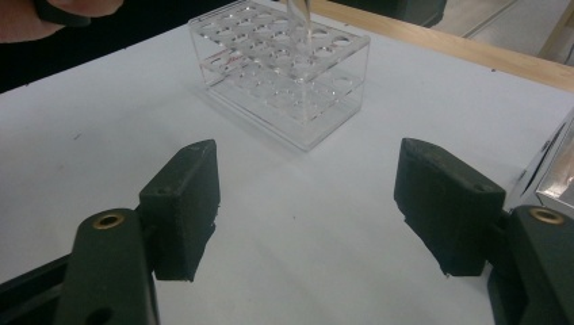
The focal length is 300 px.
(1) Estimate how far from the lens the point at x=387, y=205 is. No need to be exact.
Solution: 21 cm
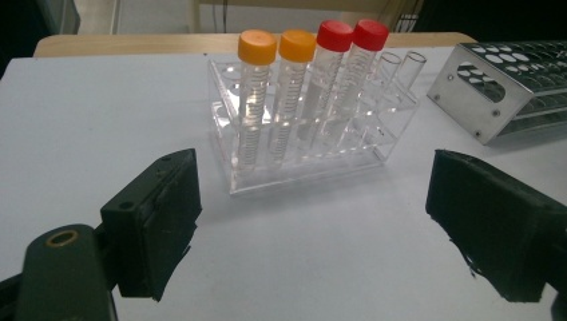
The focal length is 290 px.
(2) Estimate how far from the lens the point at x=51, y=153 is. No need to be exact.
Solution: 23 cm
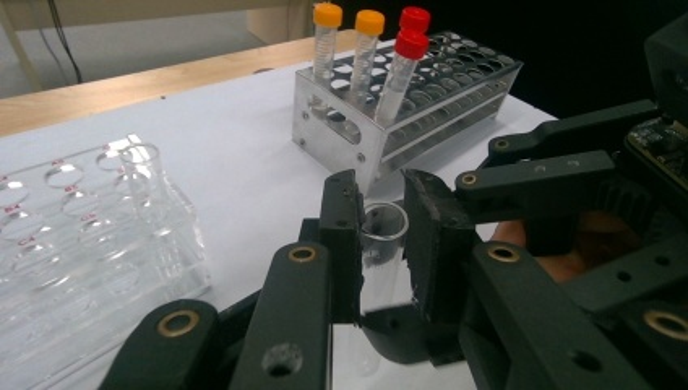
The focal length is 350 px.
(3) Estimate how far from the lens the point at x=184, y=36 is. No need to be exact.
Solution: 205 cm
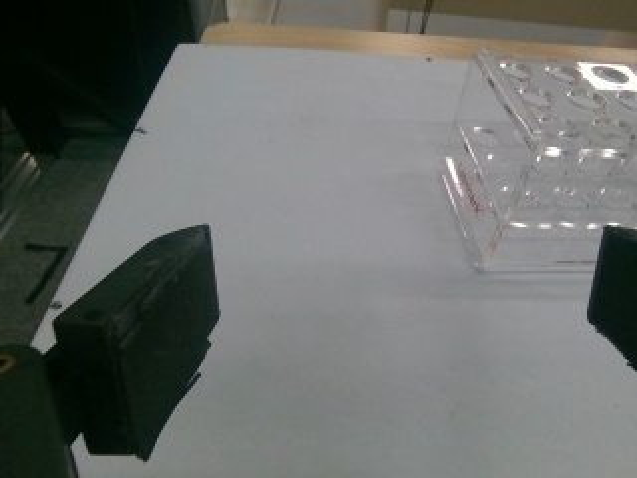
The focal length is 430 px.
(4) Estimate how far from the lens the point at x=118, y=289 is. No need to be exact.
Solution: 7 cm
